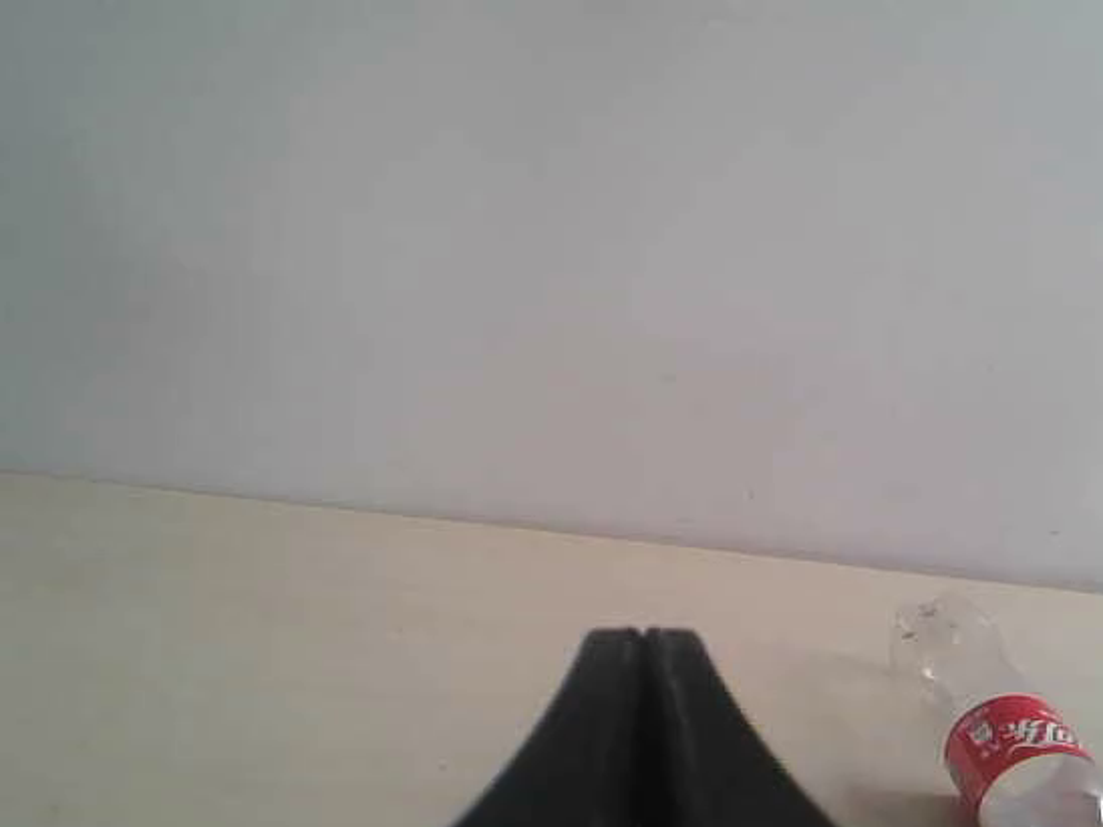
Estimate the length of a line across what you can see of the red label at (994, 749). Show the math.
Actual size ≈ 5.5 cm
Endpoints: (950, 770), (1060, 719)
Size in pixels = √((1060 - 950)² + (770 - 719)²) = 121 px
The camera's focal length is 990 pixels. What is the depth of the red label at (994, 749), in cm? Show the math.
Distance = focal length × actual size / size in pixels = 990 × 5.5 / 121 = 45.0 cm
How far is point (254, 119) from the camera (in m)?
0.593
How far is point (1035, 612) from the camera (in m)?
0.727
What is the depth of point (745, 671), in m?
0.580
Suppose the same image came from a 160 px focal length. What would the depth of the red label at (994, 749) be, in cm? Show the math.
Distance = focal length × actual size / size in pixels = 160 × 5.5 / 121 = 7.3 cm
